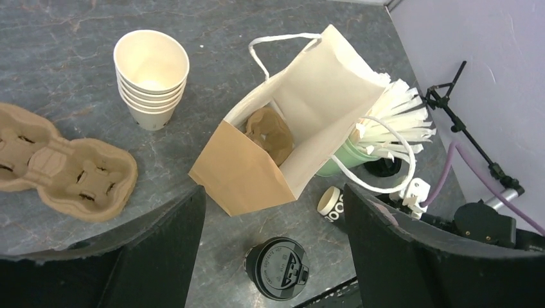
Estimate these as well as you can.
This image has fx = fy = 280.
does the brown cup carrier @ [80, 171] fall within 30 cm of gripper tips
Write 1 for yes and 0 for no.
0
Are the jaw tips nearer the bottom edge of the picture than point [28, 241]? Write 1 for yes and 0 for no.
0
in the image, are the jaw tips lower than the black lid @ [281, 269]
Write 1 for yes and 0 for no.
0
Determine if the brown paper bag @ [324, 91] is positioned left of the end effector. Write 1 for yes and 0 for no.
0
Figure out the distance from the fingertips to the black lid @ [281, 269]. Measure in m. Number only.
0.296
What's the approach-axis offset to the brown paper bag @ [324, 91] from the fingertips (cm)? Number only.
27.5
